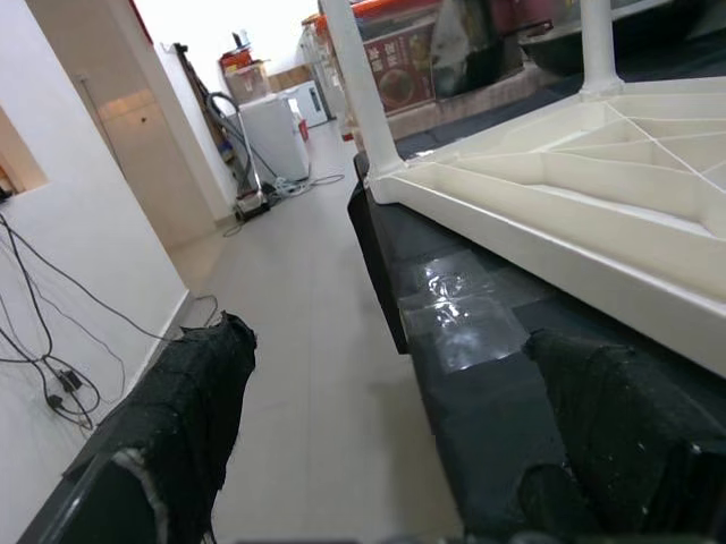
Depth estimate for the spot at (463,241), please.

Its depth is about 412 millimetres.

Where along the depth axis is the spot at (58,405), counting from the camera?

Maybe 1290 millimetres.

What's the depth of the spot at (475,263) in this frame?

371 millimetres, roughly.

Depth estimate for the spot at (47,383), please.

1278 millimetres from the camera.

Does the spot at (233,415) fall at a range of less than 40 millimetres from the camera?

No

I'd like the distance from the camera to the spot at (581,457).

The spot at (581,457) sits about 84 millimetres away.

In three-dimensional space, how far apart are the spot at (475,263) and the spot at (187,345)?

Around 308 millimetres, point to point.

